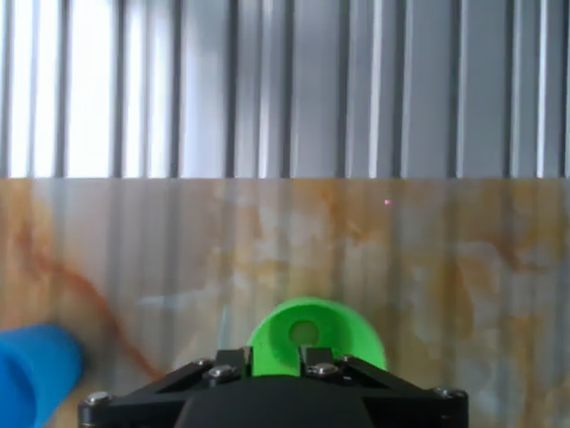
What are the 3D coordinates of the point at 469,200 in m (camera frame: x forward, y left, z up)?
(0.384, -0.132, 0.010)

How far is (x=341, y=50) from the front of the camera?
38.4 centimetres

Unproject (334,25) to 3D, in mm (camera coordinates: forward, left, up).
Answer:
(384, -35, 135)

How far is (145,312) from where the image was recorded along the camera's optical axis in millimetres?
378

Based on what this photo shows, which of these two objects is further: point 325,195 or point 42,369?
point 325,195

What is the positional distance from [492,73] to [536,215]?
10.7 cm

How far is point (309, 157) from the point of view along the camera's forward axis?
383 mm

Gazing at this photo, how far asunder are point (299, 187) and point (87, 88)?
0.544 feet

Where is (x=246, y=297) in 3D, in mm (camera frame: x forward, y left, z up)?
(380, 27, -59)

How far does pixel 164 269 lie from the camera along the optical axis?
0.379m

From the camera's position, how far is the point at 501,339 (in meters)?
0.383

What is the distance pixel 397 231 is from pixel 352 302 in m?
0.060

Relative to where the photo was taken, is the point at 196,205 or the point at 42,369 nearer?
the point at 42,369

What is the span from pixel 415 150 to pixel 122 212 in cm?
21.2

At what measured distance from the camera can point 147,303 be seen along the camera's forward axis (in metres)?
0.378

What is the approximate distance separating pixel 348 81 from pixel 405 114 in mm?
47

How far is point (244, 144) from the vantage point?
0.382 metres

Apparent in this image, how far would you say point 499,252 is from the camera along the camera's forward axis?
0.384 metres

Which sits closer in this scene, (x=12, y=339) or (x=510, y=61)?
(x=12, y=339)

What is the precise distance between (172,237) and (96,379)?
4.40 inches

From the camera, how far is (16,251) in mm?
377
